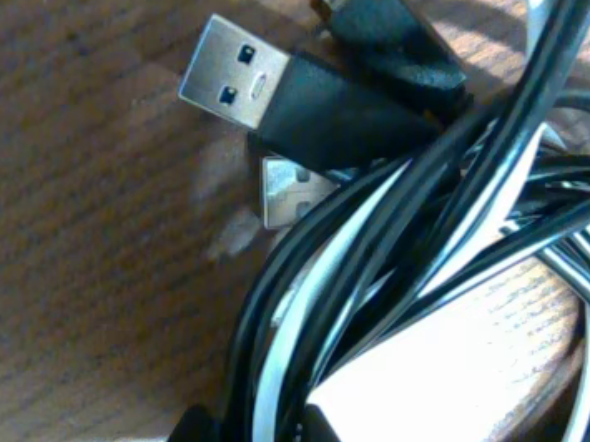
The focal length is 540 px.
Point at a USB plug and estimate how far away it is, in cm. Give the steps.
Location: (321, 120)
Edges: (194, 55), (395, 155)
Apparent span = sqrt((395 - 194)**2 + (155 - 55)**2) = 225 px
Actual span ~ 3.5 cm
Distance from the camera = focal length * actual span / apparent span = 540 * 3.5 / 225 = 8.4 cm
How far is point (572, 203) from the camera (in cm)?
9.0
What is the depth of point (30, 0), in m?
0.076
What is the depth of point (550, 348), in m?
0.111
